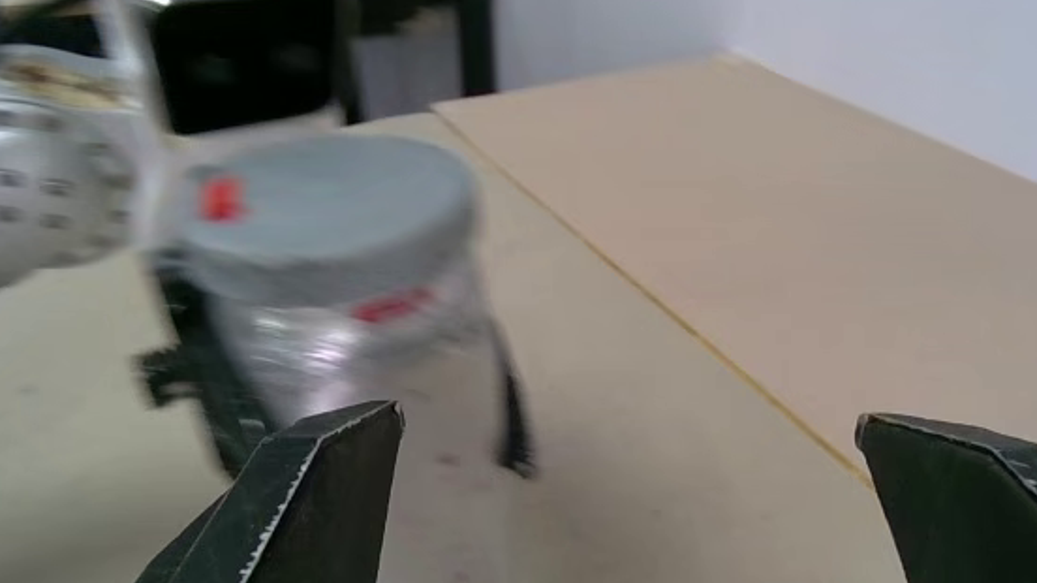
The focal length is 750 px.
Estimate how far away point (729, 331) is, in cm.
45.4
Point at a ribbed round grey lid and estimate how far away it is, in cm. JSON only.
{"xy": [337, 219], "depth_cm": 12.9}
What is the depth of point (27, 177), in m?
0.227
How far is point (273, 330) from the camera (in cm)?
12.7
